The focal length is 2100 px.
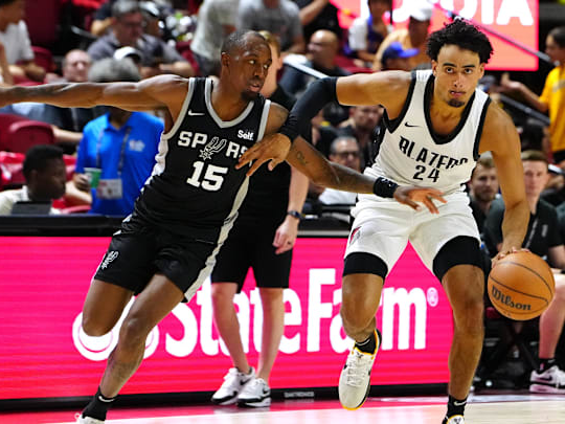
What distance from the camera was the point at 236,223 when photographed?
1372cm

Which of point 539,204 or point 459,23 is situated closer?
point 459,23

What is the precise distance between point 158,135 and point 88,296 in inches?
146

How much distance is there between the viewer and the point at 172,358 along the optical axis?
13840 mm

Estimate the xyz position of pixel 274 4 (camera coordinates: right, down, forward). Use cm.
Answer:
(-8, -220, 2231)

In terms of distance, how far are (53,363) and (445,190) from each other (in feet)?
10.9

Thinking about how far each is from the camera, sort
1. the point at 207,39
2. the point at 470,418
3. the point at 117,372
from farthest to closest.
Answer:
the point at 207,39 → the point at 470,418 → the point at 117,372

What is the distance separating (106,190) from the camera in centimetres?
1392

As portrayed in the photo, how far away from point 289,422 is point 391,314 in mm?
3409

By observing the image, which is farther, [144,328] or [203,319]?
[203,319]

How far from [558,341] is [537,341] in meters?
0.18

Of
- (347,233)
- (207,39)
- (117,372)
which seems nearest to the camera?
(117,372)

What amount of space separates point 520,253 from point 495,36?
1524 centimetres

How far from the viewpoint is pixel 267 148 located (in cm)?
1006

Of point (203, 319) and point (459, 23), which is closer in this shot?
point (459, 23)

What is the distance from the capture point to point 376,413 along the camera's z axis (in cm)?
1289

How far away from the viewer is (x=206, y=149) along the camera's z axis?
418 inches

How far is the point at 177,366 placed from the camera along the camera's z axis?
1390cm

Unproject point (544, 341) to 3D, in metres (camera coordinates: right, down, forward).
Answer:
(2.04, 1.01, 16.34)

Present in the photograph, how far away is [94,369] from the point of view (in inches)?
527

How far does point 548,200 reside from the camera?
65.2 ft

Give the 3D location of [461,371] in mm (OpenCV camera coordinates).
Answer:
(902, 800, 10552)

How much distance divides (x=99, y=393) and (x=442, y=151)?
2.12m
